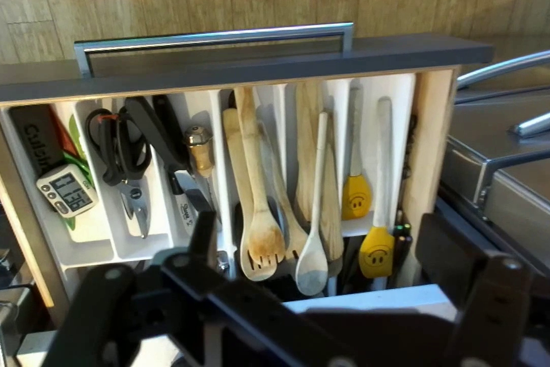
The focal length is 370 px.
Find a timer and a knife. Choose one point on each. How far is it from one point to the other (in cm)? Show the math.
Timer: at (67, 189), depth ≈ 56.2 cm
Knife: at (156, 133), depth ≈ 49.9 cm
Difference in the image plane ≈ 16.6 cm
Depth difference = 56.2 − 49.9 = 6.3 cm
Total distance = √(difference in the image plane² + depth difference²) = √(16.6² + 6.3²) = 17.8 cm
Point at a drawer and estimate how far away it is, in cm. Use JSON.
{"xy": [223, 76], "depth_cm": 42.7}
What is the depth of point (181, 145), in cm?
54.6
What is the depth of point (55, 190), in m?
0.555
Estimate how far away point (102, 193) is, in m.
0.558
